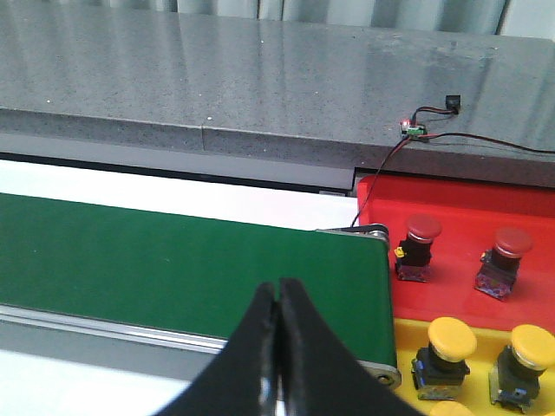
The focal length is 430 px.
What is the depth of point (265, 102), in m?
0.669
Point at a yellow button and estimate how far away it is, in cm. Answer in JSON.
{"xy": [453, 341], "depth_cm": 34.2}
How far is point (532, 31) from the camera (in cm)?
101.7
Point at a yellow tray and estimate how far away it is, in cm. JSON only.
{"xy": [411, 333], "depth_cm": 41.6}
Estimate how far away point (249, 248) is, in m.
0.434
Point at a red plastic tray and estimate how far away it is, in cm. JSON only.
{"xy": [469, 208], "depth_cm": 60.6}
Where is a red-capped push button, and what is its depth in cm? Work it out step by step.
Position in the image: (513, 242)
Endpoints: (512, 258), (514, 228)
Size in the image = √((514 − 512)² + (258 − 228)²) = 30 px
True size ≈ 3.3 cm
Distance from the camera = focal length × true size / size in the image = 430 × 3.3 / 30 = 47.3 cm
